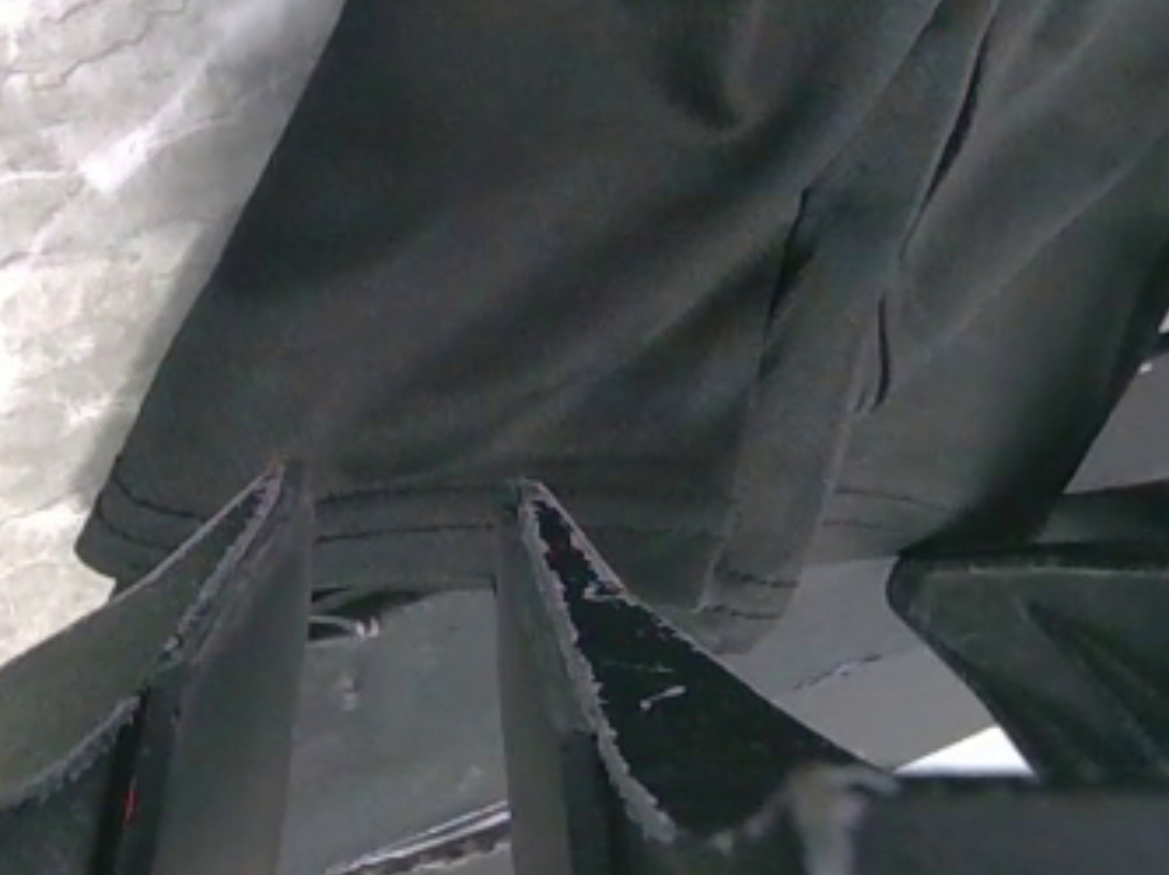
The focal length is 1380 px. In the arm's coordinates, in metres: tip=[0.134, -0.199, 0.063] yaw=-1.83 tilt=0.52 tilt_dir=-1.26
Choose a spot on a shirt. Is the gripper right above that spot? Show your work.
Shirt: at (813, 22)
Going straight down, the gripper lands at: (250, 280)
Offset right in the picture ≈ 0.078 m
Offset up in the picture ≈ 0.029 m
Picture right, in the arm's axes = (cos(yaw), sin(yaw)) = (cos(-1.83), sin(-1.83)) = (-0.256, -0.967)
Picture up, in the arm's axes = (-sin(yaw), cos(yaw)) = (0.967, -0.256)
Move = offset right × picture right + offset up × picture up = 0.078 × (-0.256, -0.967) + 0.029 × (0.967, -0.256) = (0.008, -0.083) m
Target = tip + move = (0.134, -0.199) + (0.008, -0.083) = (0.142, -0.282) m
Length of the move = √(0.008² + (-0.083)²) = 0.083 m
Lined up (within 0.02 m)? 0.083 ≥ 0.02, so no
